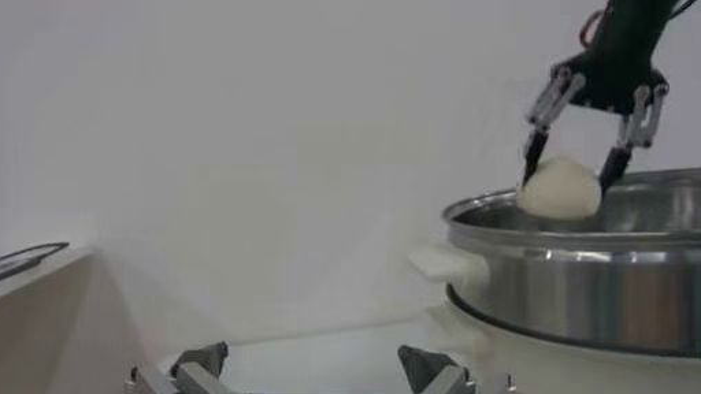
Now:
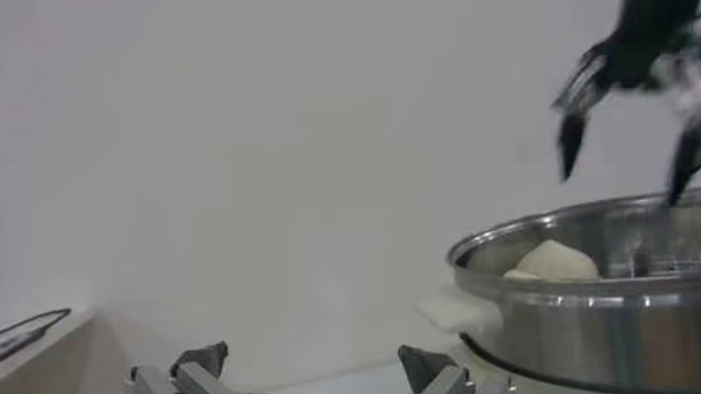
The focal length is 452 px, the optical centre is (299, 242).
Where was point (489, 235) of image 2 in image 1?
[489, 200]
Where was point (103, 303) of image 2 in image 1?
[101, 240]
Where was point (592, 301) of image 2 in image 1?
[580, 256]
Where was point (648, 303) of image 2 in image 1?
[634, 259]
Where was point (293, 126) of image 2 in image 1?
[304, 78]
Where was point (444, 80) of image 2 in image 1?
[462, 43]
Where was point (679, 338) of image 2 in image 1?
[660, 296]
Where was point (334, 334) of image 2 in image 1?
[327, 291]
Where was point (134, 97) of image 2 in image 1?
[146, 34]
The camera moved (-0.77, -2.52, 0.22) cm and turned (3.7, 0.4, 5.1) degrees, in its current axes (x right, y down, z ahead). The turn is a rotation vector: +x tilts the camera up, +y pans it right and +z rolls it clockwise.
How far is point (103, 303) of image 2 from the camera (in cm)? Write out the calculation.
In image 1: (101, 240)
Lens distortion: small
With the camera's turn undone = (101, 240) rotated by (-3.7, -0.4, -5.1) degrees = (99, 287)
Shift in y = 287 − 303 = -16 px
Pixels from centre = 287 − 242 = 45 px
Depth = (focal length × move down − pixels from centre × move ahead) ÷ shift = (452 × (-2.52) − 45 × 0.22) ÷ (-16) = (-1139.04 − 9.9) ÷ (-16) = -1148.94 ÷ (-16) = 71.8 cm
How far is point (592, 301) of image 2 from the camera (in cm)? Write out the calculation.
In image 1: (580, 256)
Lens distortion: small
With the camera's turn undone = (580, 256) rotated by (-3.7, -0.4, -5.1) degrees = (578, 260)
Shift in y = 260 − 301 = -41 px
Pixels from centre = 260 − 242 = 18 px
Depth = (focal length × move down − pixels from centre × move ahead) ÷ shift = (452 × (-2.52) − 18 × 0.22) ÷ (-41) = (-1139.04 − 3.96) ÷ (-41) = -1143 ÷ (-41) = 27.9 cm
